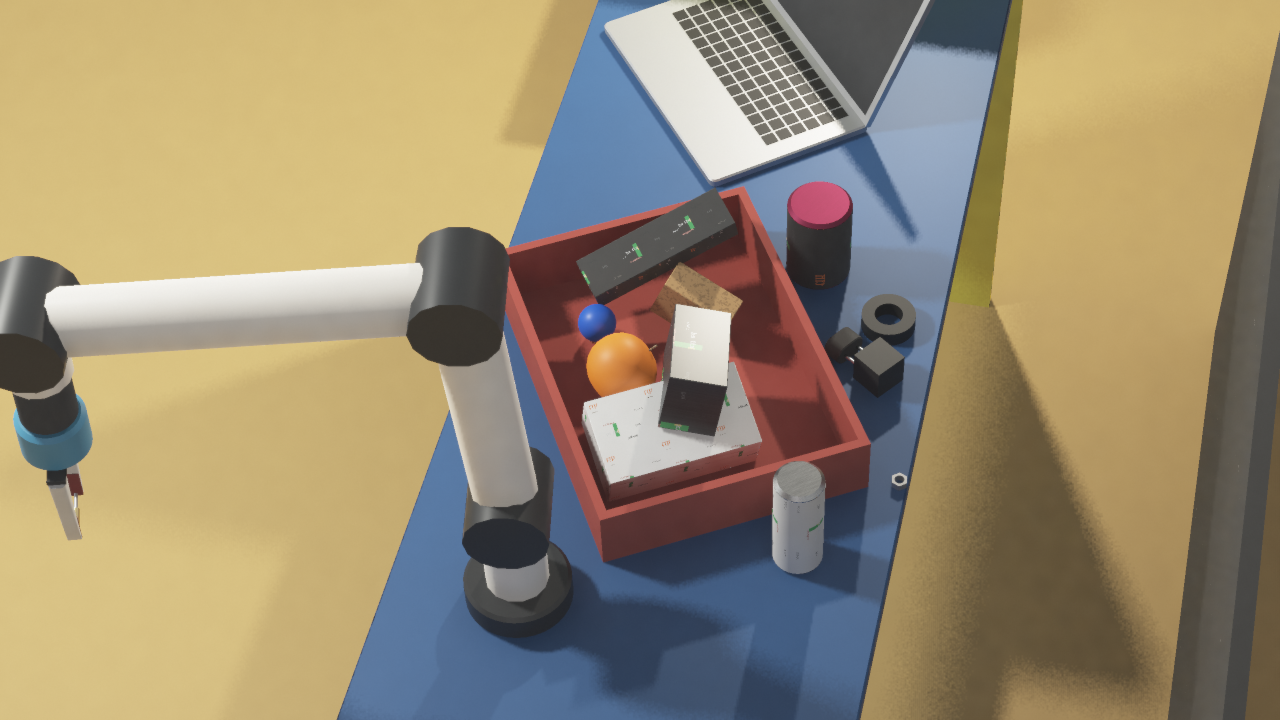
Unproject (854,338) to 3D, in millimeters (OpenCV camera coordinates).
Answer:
(240, -24, 2823)

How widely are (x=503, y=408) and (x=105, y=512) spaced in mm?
1370

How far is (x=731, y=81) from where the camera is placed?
10.214 feet

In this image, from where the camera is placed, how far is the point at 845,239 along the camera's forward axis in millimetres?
2855

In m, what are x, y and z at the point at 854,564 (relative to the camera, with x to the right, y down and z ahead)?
(0.226, 0.215, 2.658)

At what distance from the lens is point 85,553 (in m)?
3.533

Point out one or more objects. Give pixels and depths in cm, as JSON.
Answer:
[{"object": "block", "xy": [878, 367], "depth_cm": 277.8}, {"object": "plug", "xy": [843, 345], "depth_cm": 281.7}]

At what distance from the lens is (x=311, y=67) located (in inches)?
163.41

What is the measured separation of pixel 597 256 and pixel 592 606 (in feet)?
1.355

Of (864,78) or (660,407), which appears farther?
(864,78)

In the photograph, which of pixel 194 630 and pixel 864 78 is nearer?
pixel 864 78

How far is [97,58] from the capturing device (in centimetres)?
418.2

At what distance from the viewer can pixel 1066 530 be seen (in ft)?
11.484

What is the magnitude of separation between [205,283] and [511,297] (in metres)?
0.588

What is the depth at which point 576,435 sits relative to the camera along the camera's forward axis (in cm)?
268.6

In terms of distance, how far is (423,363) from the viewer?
373.4 cm

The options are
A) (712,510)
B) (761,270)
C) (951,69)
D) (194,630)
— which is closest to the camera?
(712,510)

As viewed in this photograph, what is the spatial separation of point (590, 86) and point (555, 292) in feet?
1.130
